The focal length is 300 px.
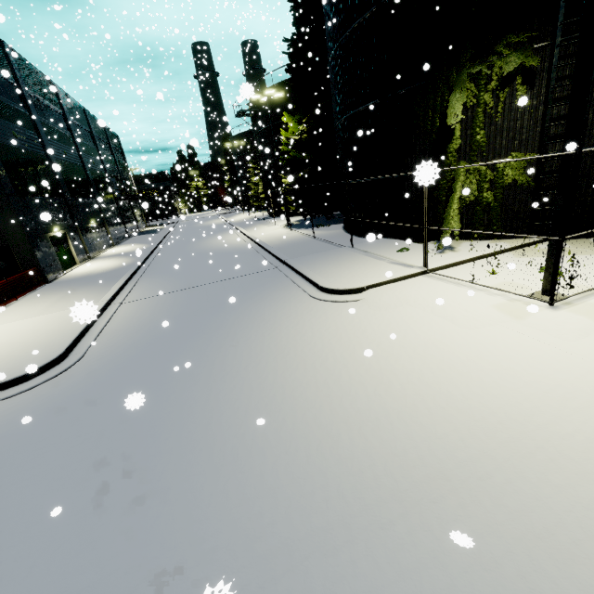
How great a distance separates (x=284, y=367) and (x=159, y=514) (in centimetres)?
309

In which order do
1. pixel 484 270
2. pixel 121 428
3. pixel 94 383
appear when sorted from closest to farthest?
pixel 121 428, pixel 94 383, pixel 484 270

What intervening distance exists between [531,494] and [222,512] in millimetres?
3385

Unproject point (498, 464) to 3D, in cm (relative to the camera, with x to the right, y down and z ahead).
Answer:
(237, 196, 348)

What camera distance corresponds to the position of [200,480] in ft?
12.8

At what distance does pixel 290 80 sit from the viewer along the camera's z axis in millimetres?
22516

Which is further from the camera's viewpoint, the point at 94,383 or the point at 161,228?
the point at 161,228

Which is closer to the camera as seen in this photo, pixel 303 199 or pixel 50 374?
pixel 50 374

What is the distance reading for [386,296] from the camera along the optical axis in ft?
27.3

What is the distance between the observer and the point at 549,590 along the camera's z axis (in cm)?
244

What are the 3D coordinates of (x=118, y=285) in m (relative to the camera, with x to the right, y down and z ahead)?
(-8.30, -0.54, 13.80)

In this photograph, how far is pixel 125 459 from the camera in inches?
174

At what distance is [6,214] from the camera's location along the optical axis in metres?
16.3

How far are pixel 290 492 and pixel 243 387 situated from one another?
234 cm

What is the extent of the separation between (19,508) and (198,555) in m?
2.77

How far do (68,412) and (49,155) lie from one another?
25.4m

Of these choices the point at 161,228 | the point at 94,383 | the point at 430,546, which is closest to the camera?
the point at 430,546

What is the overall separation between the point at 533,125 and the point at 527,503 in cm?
1155

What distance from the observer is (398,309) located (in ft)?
25.2

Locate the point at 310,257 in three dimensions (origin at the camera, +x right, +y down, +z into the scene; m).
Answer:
(0.60, -1.77, 13.30)

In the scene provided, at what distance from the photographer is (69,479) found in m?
4.23

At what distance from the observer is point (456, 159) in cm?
1104

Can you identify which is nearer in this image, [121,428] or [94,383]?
[121,428]
